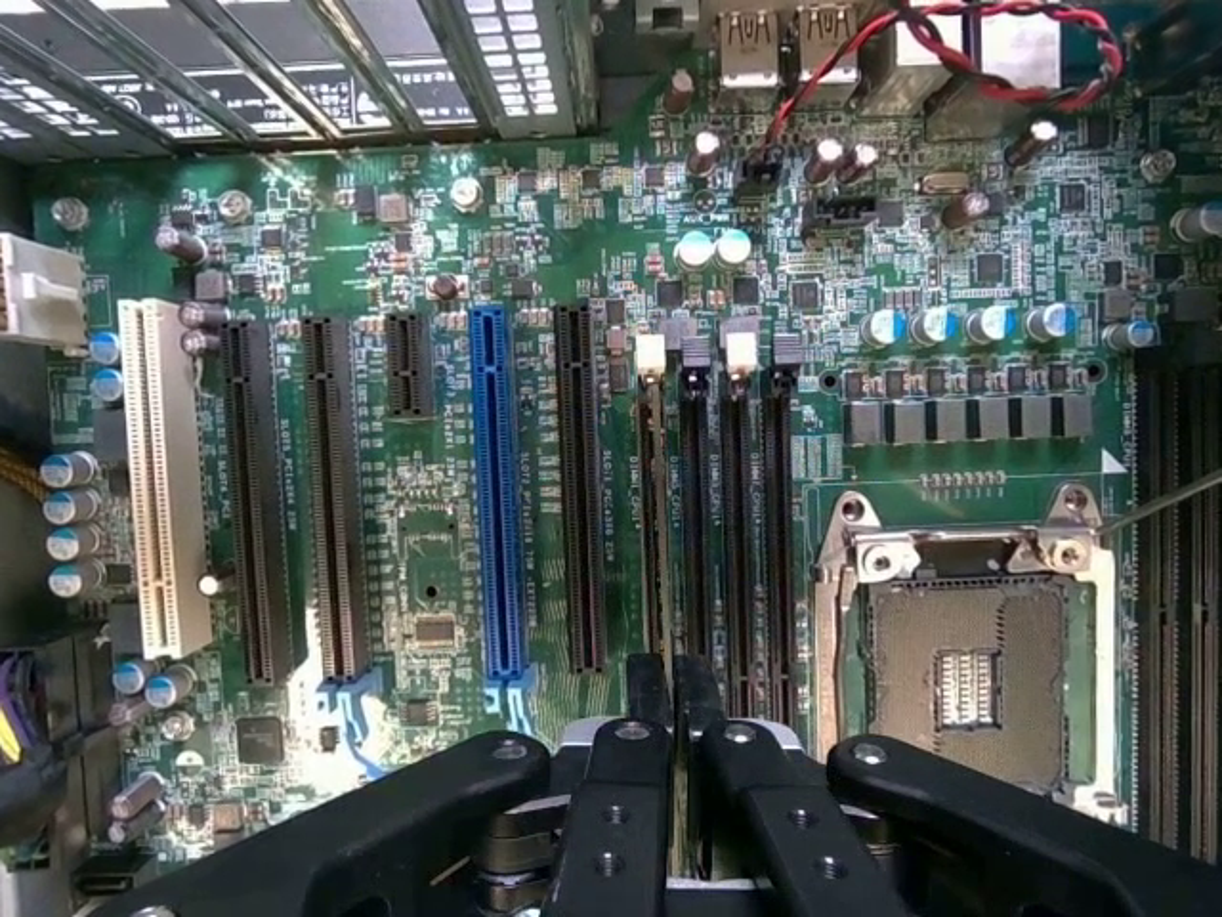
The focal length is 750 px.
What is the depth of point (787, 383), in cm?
17.6
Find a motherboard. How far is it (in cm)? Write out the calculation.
Location: (455, 428)
Endpoints: (65, 473), (1135, 430)
Size in the image = √((1135 − 65)² + (473 − 430)²) = 1071 px
True size ≈ 26.9 cm
Depth = focal length × true size ÷ size in the image = 750 × 26.9 ÷ 1071 = 18.8 cm
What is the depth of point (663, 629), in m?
0.19
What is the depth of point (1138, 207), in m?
0.18
